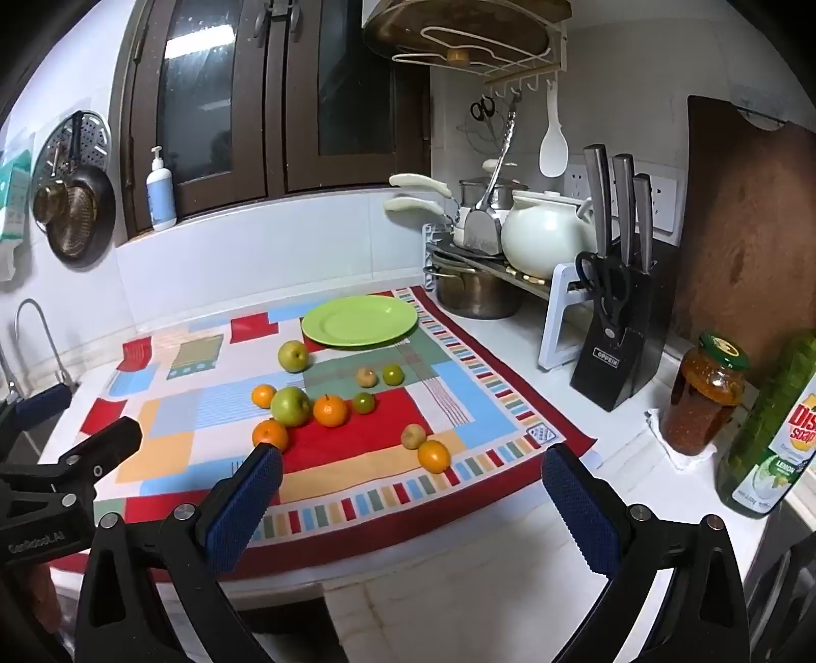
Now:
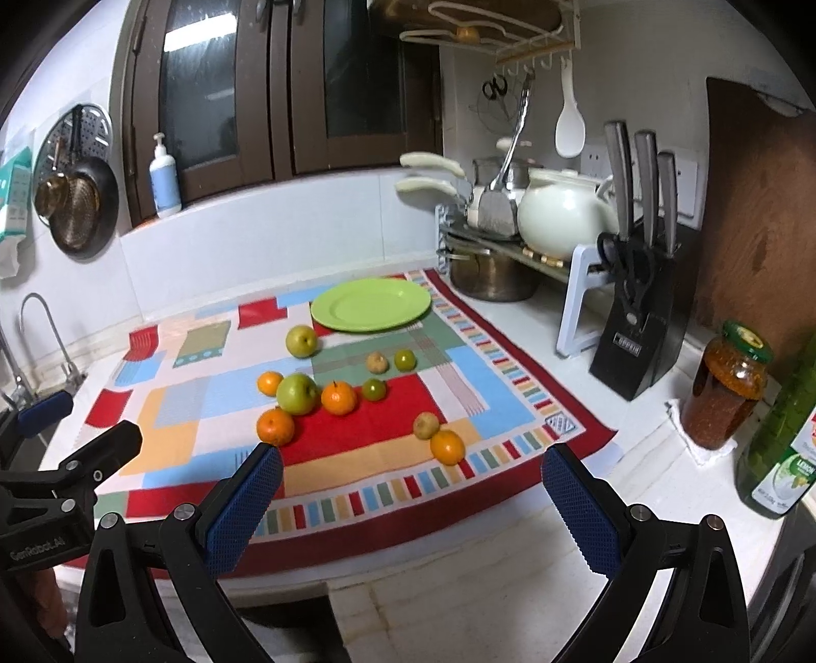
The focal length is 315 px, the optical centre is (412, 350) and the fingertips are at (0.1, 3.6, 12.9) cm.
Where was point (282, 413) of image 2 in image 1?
[276, 424]
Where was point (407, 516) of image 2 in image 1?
[397, 521]
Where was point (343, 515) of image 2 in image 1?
[337, 520]
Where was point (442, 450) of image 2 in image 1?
[429, 459]
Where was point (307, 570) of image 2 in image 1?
[303, 572]
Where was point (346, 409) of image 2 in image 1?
[337, 421]
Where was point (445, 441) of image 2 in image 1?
[432, 450]
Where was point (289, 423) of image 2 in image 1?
[283, 433]
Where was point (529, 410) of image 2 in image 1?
[512, 422]
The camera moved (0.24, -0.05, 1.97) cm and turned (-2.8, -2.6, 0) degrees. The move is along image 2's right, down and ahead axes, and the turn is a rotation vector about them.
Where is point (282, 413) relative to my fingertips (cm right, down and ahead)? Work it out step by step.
Match in image 1: (276, 424)
Lens distortion: too large to triangulate
Estimated depth ≈ 30.7 cm
Right of the camera ≈ -13.8 cm
Down from the camera ≈ 6.7 cm
From the fingertips = (right, down, depth) − fingertips = (-13.8, 6.7, 30.7) − (0.1, 3.6, 12.9) = (-13.9, 3.1, 17.8) cm
If I closed now, would that point be between the fingertips? no
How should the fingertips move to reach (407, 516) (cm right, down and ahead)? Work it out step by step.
Match in image 1: (397, 521)
Lens distortion: too large to triangulate
Estimated depth ≈ 24.2 cm
Right of the camera ≈ -0.5 cm
Down from the camera ≈ 14.3 cm
From the fingertips = (right, down, depth) − fingertips = (-0.5, 14.3, 24.2) − (0.1, 3.6, 12.9) = (-0.6, 10.7, 11.3) cm
If I closed now, would that point be between the fingertips? no
